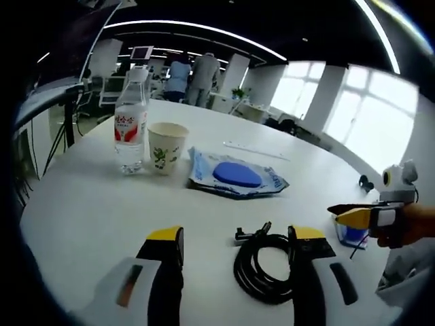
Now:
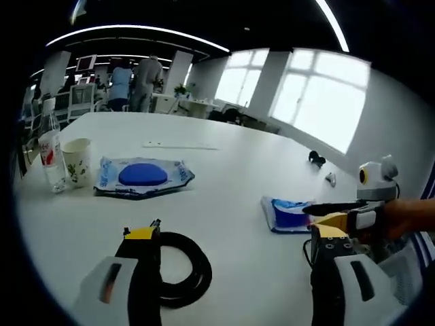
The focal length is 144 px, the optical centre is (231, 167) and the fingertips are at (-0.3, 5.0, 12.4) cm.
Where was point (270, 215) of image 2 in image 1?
[341, 229]
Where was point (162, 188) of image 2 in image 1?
[261, 192]
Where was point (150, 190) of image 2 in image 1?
[251, 192]
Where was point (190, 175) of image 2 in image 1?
[284, 183]
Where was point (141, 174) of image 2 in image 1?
[237, 174]
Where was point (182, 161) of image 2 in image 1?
[271, 168]
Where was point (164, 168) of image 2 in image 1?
[256, 172]
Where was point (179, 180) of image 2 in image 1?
[273, 186]
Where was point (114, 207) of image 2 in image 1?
[212, 204]
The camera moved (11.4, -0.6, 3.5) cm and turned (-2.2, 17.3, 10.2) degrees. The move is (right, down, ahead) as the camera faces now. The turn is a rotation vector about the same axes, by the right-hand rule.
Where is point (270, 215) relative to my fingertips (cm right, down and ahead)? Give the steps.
Match in image 1: (341, 229)
Lens distortion: too large to triangulate
Estimated depth: about 28.2 cm
Right of the camera: about 8.3 cm
Down from the camera: about 9.9 cm
Offset = (right, down, depth) - fingertips = (8.3, 9.9, 28.2) - (-0.3, 5.0, 12.4) = (8.6, 4.9, 15.8) cm
Is that point where the fingertips would close? no
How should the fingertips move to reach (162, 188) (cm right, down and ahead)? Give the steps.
Match in image 1: (261, 192)
Lens distortion: too large to triangulate
Estimated depth: about 25.7 cm
Right of the camera: about -13.3 cm
Down from the camera: about 4.0 cm
Offset = (right, down, depth) - fingertips = (-13.3, 4.0, 25.7) - (-0.3, 5.0, 12.4) = (-13.0, -1.0, 13.3) cm
Is that point where the fingertips would close? no
